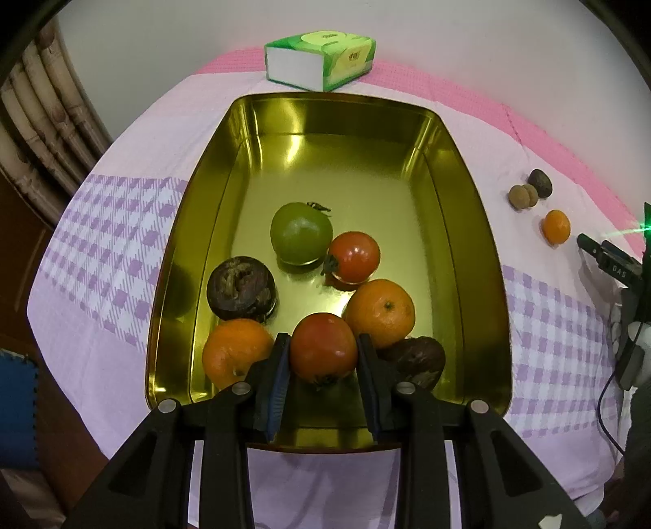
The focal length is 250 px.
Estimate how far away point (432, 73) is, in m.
0.311
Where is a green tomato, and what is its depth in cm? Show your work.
Pixel: (301, 232)
Opposite edges: (271, 222), (328, 247)
Span in pixels = √((328 - 271)² + (247 - 222)²) = 62 px
Real span ≈ 3.6 cm
Distance from the camera = focal length · real span / span in pixels = 250 · 3.6 / 62 = 14.5 cm
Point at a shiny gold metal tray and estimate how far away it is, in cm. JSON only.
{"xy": [385, 164], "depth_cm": 19.8}
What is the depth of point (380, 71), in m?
0.295
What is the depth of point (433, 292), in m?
0.158
